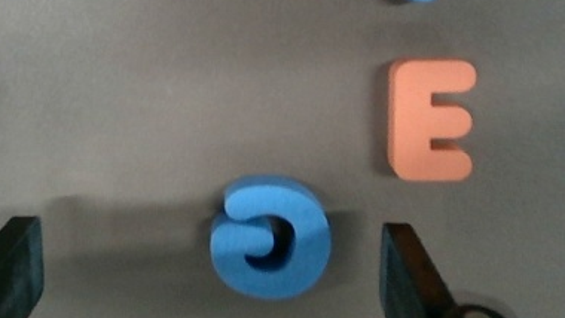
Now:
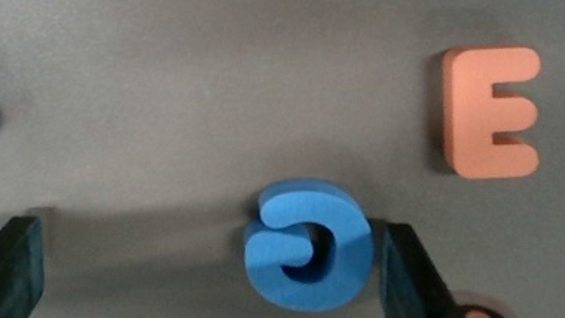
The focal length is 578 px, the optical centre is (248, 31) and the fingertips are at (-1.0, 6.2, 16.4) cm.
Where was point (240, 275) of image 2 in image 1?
[205, 263]
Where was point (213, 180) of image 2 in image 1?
[176, 172]
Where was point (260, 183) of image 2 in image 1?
[223, 177]
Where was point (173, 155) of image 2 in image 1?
[139, 147]
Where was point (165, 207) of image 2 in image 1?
[133, 196]
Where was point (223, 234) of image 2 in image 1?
[190, 223]
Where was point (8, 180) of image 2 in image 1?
out of view
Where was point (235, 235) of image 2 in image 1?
[201, 226]
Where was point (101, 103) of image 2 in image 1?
[71, 95]
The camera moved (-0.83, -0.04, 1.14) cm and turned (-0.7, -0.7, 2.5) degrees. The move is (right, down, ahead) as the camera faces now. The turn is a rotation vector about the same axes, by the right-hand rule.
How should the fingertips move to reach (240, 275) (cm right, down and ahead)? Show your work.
Match in image 1: (205, 263)
Lens distortion: small
With the camera's turn undone = (205, 263) rotated by (0.7, 0.7, -2.5) degrees = (222, 256)
Shift in y = 256 - 275 = -19 px
Pixels from centre = 256 - 31 = 225 px
Depth = (focal length × move down - pixels from centre × move ahead) / shift = (578 × (-0.04) - 225 × 1.14) / (-19) = (-23.12 - 256.5) / (-19) = -279.62 / (-19) = 14.7 cm
Right of the camera = (x - centre x) × depth / focal length = (240 - 248) × 14.7 / 578 = -0.2 cm
Down from the camera = (y - centre y) × depth / focal length = (275 - 31) × 14.7 / 578 = 6.2 cm
From the fingertips = (right, down, depth) - fingertips = (-0.2, 6.2, 14.7) - (-1.0, 6.2, 16.4) = (0.8, 0.0, -1.7) cm
If I closed now, would that point be between the fingertips? yes
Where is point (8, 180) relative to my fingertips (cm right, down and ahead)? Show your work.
Match in image 1: out of view, so can't triangulate
Estimated depth ≈ 14.7 cm
Right of the camera = (x - centre x) × depth / focal length = (8 - 248) × 14.7 / 578 = -6.1 cm
Down from the camera = (y - centre y) × depth / focal length = (180 - 31) × 14.7 / 578 = 3.8 cm
From the fingertips = (right, down, depth) - fingertips = (-6.1, 3.8, 14.7) - (-1.0, 6.2, 16.4) = (-5.1, -2.4, -1.7) cm
If I closed now, would that point be between the fingertips? no
